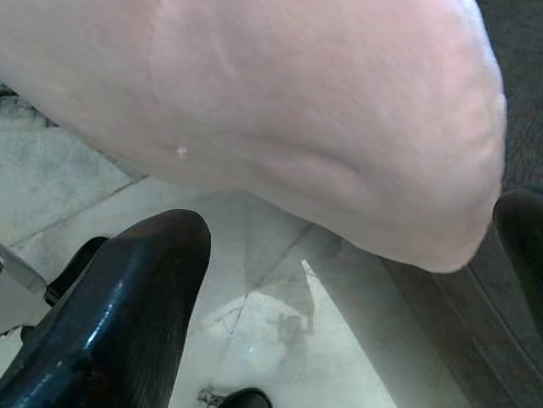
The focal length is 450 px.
<question>depth check: pixel 164,228 beyond pixel 386,400?
[A] No
[B] Yes</question>
<answer>A</answer>
<question>what depth is pixel 32,284 at
[A] 0.220 meters
[B] 0.467 meters</question>
<answer>B</answer>
<question>What's the depth of pixel 264,311 in this frame?
[A] 1.321 meters
[B] 0.650 meters</question>
<answer>B</answer>
<question>Say the depth of pixel 144,254.
[A] 0.072 meters
[B] 0.034 meters</question>
<answer>A</answer>
<question>How far away from the viewer does pixel 368,127 sit?
[A] 0.056 meters
[B] 0.194 meters
[C] 0.030 meters
[D] 0.104 meters</question>
<answer>D</answer>
